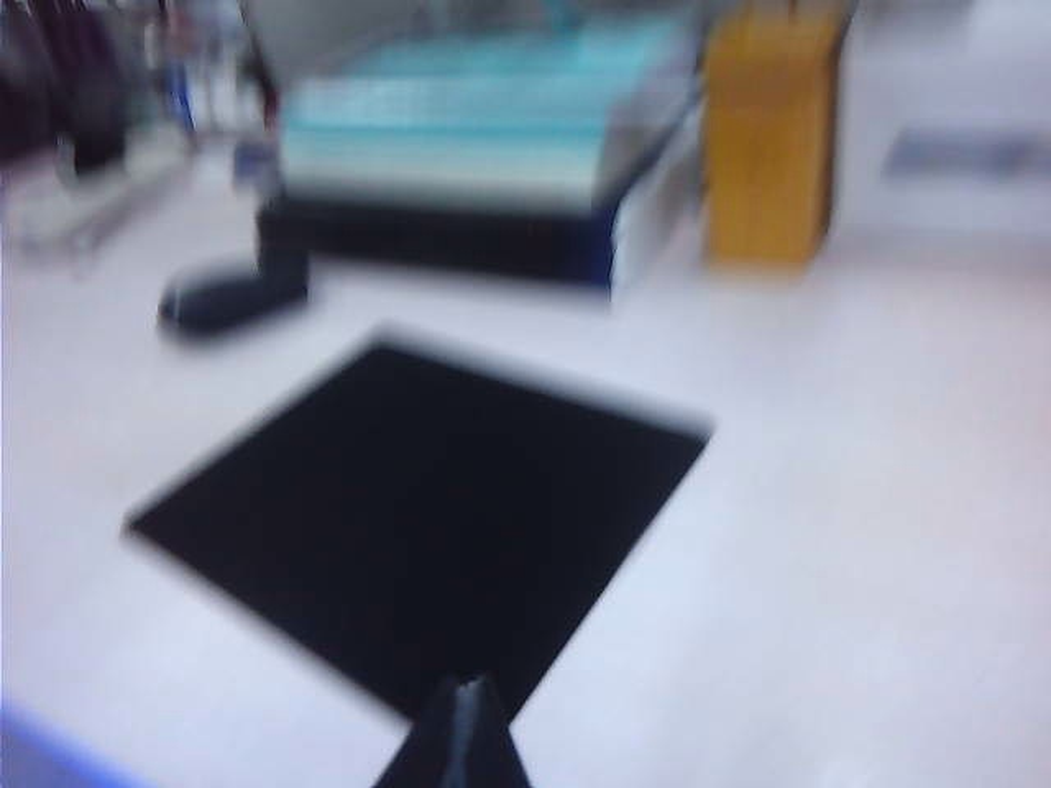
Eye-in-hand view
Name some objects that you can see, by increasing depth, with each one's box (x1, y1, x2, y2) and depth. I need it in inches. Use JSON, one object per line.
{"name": "black square sheet", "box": [131, 343, 706, 716], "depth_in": 12.9}
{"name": "yellow wooden block", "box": [704, 11, 842, 269], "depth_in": 14.9}
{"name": "black computer mouse", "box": [158, 268, 307, 338], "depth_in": 18.8}

